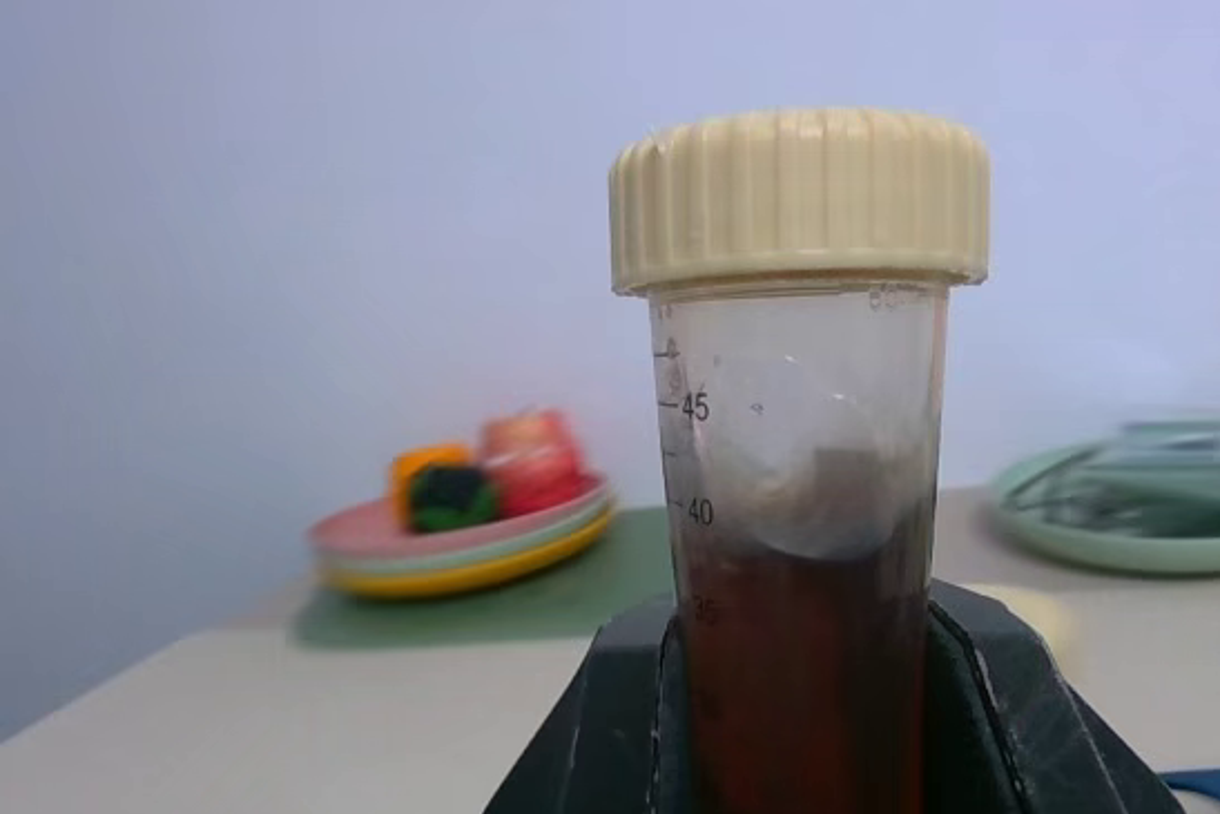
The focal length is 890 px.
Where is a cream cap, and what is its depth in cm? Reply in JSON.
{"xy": [766, 192], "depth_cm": 6.6}
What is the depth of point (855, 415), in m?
0.07
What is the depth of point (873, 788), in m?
0.08
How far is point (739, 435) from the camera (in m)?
0.07
